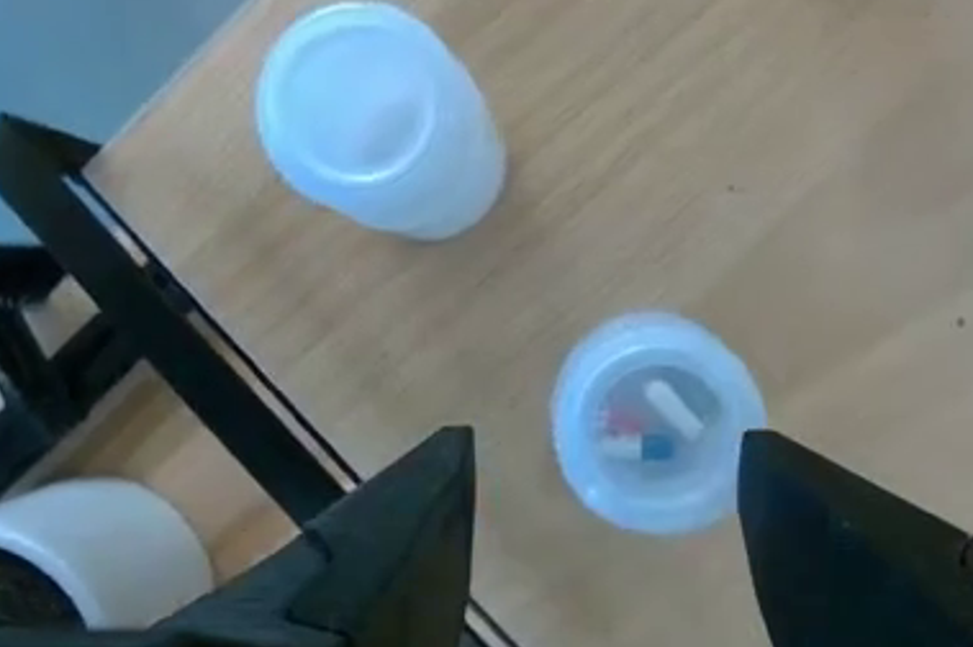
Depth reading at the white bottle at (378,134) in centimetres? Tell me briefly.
The white bottle at (378,134) sits about 12.5 centimeters away.
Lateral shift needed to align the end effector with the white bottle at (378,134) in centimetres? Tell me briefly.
It comes to 3.6 centimeters to the left.
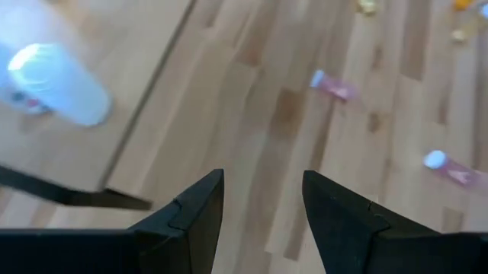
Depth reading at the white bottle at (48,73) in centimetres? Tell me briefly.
The white bottle at (48,73) sits about 13.6 centimeters away.
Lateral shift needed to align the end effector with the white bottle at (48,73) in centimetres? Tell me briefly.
It comes to 12.0 centimeters to the left.
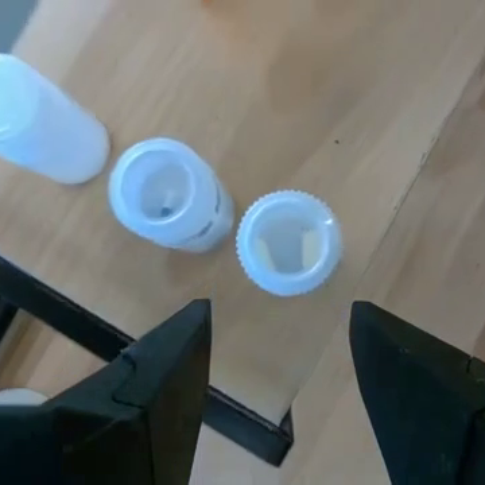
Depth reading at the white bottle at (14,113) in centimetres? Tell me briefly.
The white bottle at (14,113) sits about 14.4 centimeters away.
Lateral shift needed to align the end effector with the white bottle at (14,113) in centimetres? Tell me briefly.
It comes to 8.8 centimeters to the left.
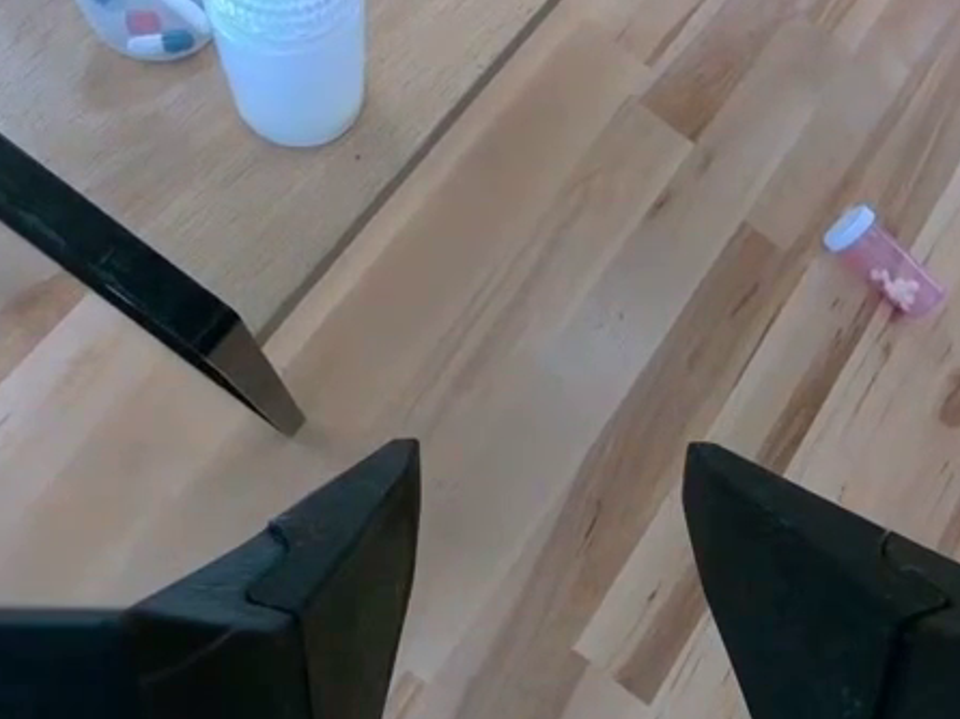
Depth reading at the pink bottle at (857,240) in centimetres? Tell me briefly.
The pink bottle at (857,240) sits about 37.6 centimeters away.
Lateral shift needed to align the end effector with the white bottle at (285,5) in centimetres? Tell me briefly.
It comes to 5.2 centimeters to the left.
